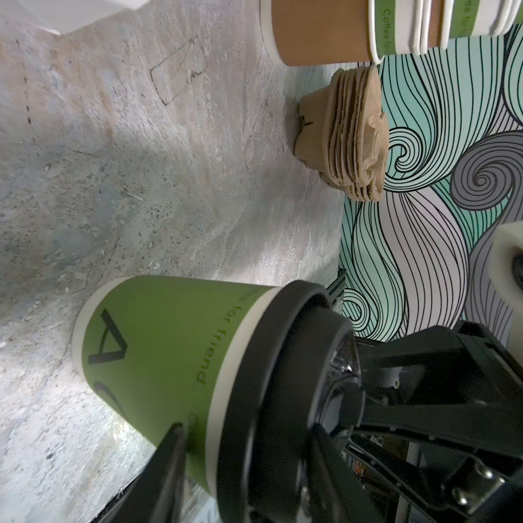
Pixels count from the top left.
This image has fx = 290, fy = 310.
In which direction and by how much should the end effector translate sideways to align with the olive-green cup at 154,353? 3.1 centimeters to the left, roughly.
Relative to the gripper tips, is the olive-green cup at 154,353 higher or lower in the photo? In the photo, the olive-green cup at 154,353 appears higher than the gripper tips.
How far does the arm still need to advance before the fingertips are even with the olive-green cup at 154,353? Approximately 2.5 centimeters.
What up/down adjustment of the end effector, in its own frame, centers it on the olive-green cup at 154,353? 1.1 centimeters up in the tool frame.
